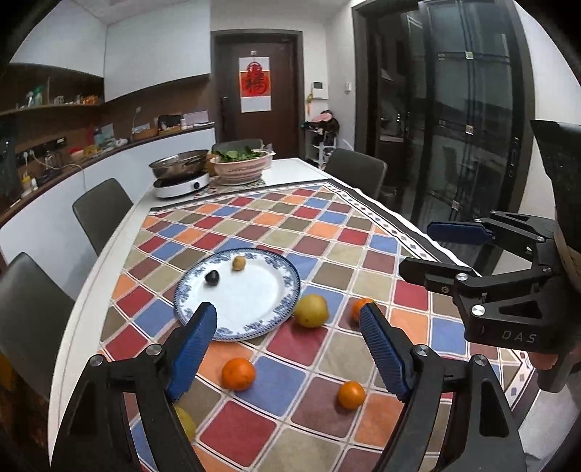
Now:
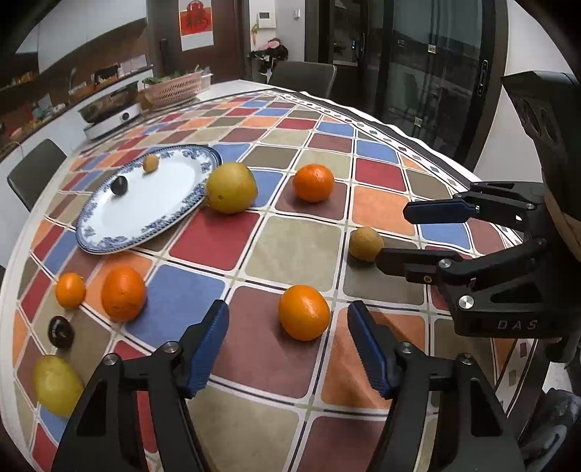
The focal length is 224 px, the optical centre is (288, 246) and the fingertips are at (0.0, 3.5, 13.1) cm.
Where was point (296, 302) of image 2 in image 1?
[348, 389]
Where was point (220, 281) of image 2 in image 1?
[302, 372]
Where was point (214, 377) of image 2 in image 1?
[294, 424]
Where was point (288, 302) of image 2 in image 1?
[343, 389]
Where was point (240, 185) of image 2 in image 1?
[320, 313]
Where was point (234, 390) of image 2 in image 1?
[304, 431]
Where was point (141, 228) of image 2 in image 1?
[243, 326]
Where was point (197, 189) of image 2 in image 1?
[284, 302]
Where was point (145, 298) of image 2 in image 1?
[254, 378]
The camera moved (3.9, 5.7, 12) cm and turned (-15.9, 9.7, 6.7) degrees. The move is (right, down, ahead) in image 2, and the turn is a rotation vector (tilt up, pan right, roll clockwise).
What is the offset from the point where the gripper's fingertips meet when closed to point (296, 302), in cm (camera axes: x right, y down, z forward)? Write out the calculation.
Match in image 1: (348, 389)
Lens distortion: too large to triangulate
Depth by eye: about 12.4 cm
Right of the camera = (x - centre x) * depth / focal length = (296 - 288) * 12.4 / 224 = 0.4 cm
Down from the camera = (y - centre y) * depth / focal length = (302 - 246) * 12.4 / 224 = 3.1 cm
From the fingertips = (right, down, depth) - fingertips = (0.4, 3.1, 12.4) - (0.0, 3.5, 13.1) = (0.4, -0.4, -0.7) cm
Between the fingers? yes
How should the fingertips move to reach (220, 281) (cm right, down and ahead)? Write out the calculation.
Match in image 1: (302, 372)
Lens distortion: too large to triangulate
Depth by eye: about 16.2 cm
Right of the camera: about -5.1 cm
Down from the camera: about 2.6 cm
From the fingertips = (right, down, depth) - fingertips = (-5.1, 2.6, 16.2) - (0.0, 3.5, 13.1) = (-5.1, -0.9, 3.1) cm
Between the fingers? no
